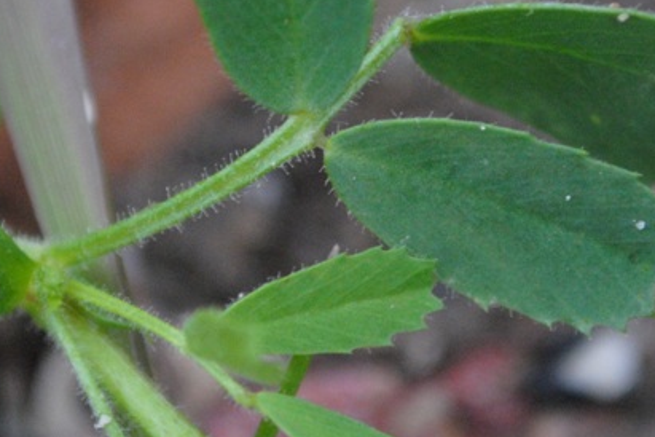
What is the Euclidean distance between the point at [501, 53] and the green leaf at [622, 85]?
Looks like 5 mm.
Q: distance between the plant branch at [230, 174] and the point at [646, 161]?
The distance is about 19 mm.
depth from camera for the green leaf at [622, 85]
74 mm or so.
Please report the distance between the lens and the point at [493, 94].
It's 77 mm away.
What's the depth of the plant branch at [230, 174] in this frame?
The camera is 69 mm from the plant branch at [230, 174].
